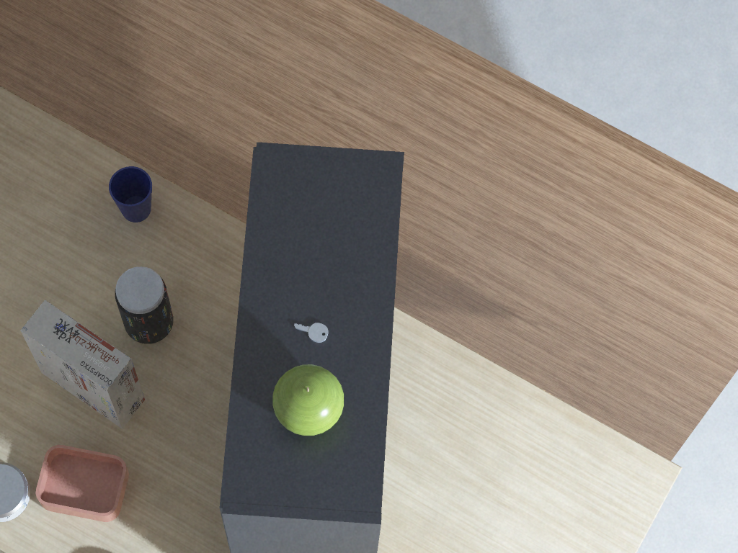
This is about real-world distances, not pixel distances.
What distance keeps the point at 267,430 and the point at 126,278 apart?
649 millimetres

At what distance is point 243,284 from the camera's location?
84.26 inches

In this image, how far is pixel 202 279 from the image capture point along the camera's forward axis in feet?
9.248

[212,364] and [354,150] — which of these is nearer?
[354,150]

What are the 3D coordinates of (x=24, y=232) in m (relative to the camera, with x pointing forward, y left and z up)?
(2.839, 0.545, 0.070)

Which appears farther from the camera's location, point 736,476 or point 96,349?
point 736,476

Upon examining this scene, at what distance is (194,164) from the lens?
11.508 feet

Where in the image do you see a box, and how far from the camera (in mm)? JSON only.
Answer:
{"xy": [83, 363], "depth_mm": 2548}

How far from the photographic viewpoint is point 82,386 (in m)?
2.634

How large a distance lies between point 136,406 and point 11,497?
0.755 feet

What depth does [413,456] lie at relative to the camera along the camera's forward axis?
272.9cm

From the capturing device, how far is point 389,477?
2716 mm

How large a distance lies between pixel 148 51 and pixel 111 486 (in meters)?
0.827

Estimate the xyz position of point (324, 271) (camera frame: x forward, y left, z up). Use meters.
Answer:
(2.148, 0.053, 0.006)

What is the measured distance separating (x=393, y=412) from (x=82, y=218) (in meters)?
0.584

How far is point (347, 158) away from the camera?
86.61 inches

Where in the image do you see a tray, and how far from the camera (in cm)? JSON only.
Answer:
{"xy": [82, 483], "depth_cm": 269.9}

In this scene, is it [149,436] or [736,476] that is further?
[736,476]

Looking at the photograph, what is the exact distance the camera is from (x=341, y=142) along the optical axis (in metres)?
3.007
